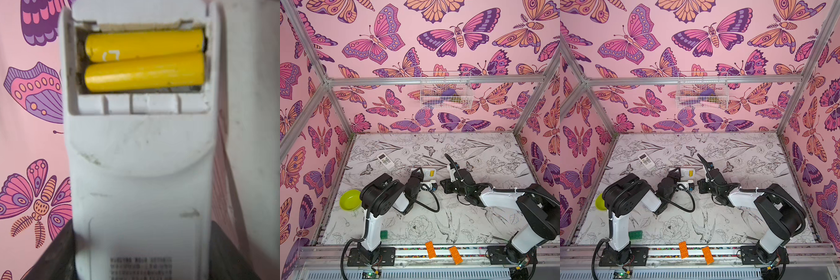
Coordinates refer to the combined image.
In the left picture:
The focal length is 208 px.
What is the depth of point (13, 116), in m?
0.42
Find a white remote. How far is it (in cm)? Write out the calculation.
Pixel: (140, 173)
Endpoints: (65, 143), (215, 143)
Span in the image = 215 - 65 = 150 px
Actual span ≈ 5.4 cm
Distance = focal length · actual span / span in the image = 208 · 5.4 / 150 = 7.5 cm
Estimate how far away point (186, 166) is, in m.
0.07
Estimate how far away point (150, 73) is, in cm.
7.4
